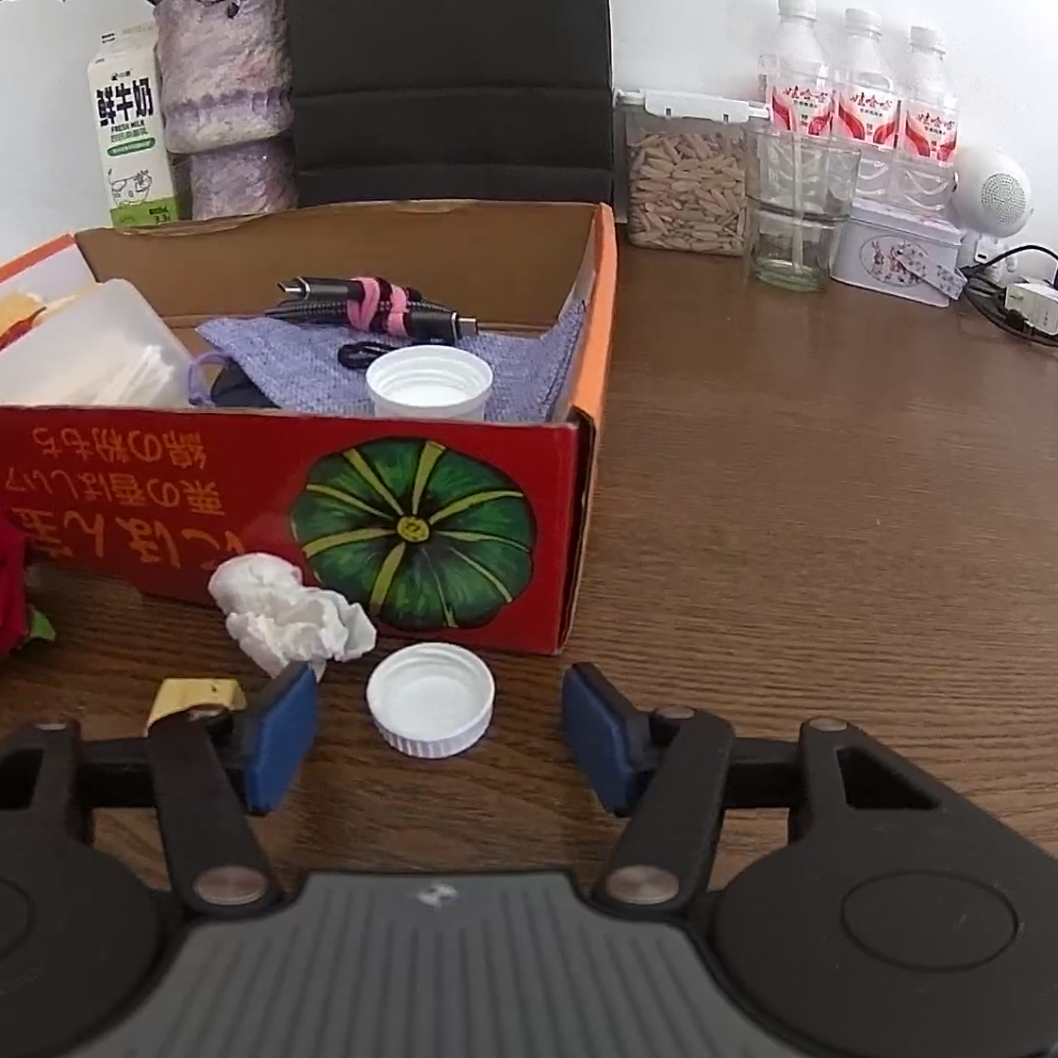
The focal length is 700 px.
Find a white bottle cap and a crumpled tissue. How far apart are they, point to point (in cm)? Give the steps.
White bottle cap: pixel (433, 699), depth ~ 16.6 cm
Crumpled tissue: pixel (292, 619), depth ~ 17.0 cm
Gap in the image plane ~ 3.9 cm
Depth gap = 17.0 - 16.6 = 0.4 cm
Total distance = sqrt(gap in the image plane**2 + depth gap**2) = sqrt(3.9**2 + 0.4**2) = 3.9 cm
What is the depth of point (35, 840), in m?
0.056
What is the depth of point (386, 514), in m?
0.163
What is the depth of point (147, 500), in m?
0.179
